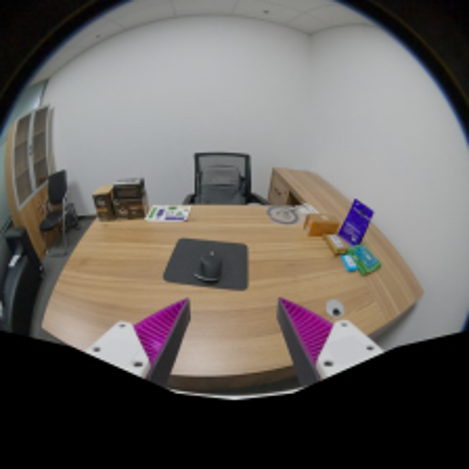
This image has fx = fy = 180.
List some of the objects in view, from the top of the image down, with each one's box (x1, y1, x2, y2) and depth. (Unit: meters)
1. black chair: [182, 153, 268, 205]; 1.214 m
2. wooden cabinet: [268, 168, 304, 205]; 1.428 m
3. brown cardboard box: [92, 184, 115, 220]; 0.634 m
4. brown cardboard box: [113, 191, 149, 220]; 0.694 m
5. blue packet: [337, 199, 375, 245]; 0.684 m
6. brown cardboard box: [304, 214, 339, 237]; 0.728 m
7. black mouse pad: [163, 239, 247, 291]; 0.568 m
8. green packet: [348, 245, 381, 274]; 0.602 m
9. black computer mouse: [195, 251, 222, 283]; 0.534 m
10. blue packet: [341, 253, 358, 272]; 0.625 m

